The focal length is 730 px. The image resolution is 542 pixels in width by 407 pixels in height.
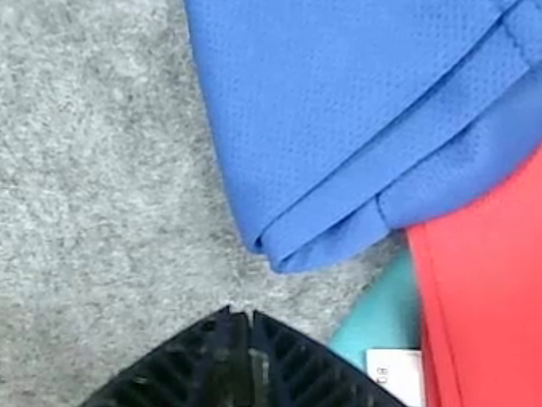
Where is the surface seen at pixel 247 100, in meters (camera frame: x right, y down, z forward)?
(-0.004, -0.020, 0.143)

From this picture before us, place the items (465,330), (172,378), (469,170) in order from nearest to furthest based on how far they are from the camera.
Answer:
(172,378)
(469,170)
(465,330)

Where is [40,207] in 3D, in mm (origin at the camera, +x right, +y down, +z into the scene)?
(-64, 1, 204)

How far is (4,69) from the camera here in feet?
0.618

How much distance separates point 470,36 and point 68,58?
0.104 m

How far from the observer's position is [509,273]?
155 mm

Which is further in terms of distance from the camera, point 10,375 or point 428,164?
point 10,375

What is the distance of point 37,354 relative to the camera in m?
0.224

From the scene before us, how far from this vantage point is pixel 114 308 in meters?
0.216

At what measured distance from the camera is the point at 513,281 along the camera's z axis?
0.156 metres

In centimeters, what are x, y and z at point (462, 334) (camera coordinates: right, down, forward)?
(4.3, 2.9, 16.0)

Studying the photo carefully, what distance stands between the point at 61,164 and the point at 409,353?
10.4 centimetres

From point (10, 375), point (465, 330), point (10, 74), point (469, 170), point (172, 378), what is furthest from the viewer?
point (10, 375)

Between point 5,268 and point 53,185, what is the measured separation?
0.032 m

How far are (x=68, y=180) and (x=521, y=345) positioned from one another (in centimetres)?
12.4

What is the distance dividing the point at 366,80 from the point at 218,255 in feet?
0.288

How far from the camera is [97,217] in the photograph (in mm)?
204

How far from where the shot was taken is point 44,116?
0.193m

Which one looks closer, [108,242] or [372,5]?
[372,5]

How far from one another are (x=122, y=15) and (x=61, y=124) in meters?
0.034

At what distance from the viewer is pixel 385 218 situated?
14.5 cm

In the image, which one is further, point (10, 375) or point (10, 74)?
point (10, 375)

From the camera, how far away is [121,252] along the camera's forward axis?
20.8 centimetres
